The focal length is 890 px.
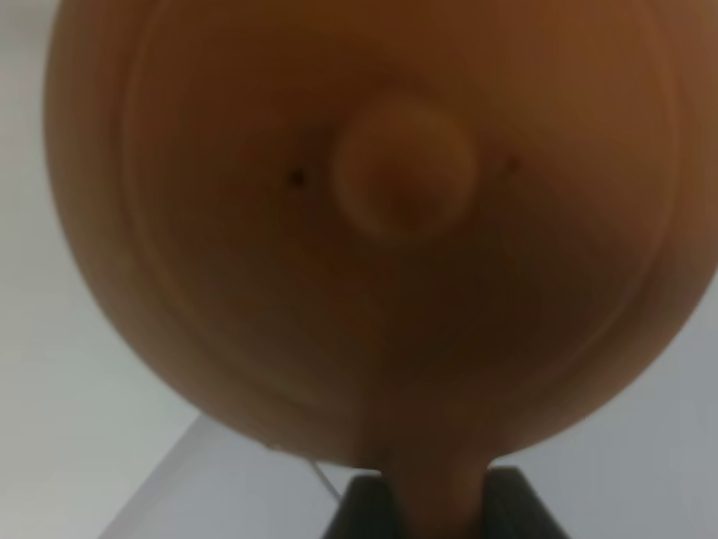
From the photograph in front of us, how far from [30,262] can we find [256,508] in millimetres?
266

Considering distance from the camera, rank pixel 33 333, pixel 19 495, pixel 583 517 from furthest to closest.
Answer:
pixel 583 517
pixel 19 495
pixel 33 333

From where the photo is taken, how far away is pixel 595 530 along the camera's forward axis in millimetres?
481

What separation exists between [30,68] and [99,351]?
0.481ft

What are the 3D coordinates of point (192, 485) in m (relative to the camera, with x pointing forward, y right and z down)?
(0.501, -0.092, 0.119)

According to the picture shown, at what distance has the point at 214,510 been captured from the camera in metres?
0.499

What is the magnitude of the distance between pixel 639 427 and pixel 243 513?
216 millimetres

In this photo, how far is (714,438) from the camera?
42.1 cm

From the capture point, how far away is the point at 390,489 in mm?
109

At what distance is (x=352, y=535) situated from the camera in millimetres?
97

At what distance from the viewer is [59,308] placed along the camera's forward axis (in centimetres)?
28.8

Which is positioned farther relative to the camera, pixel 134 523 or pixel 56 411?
pixel 134 523

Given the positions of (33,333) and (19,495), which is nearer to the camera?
(33,333)

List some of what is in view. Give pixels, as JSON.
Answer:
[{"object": "round reddish-brown clay teapot", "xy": [397, 195]}]

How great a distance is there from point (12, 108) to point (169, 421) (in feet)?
0.836

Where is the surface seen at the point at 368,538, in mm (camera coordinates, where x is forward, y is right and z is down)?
(96, 1, 29)

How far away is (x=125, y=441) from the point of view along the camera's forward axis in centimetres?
41.9

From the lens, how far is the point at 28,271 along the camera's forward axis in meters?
0.262
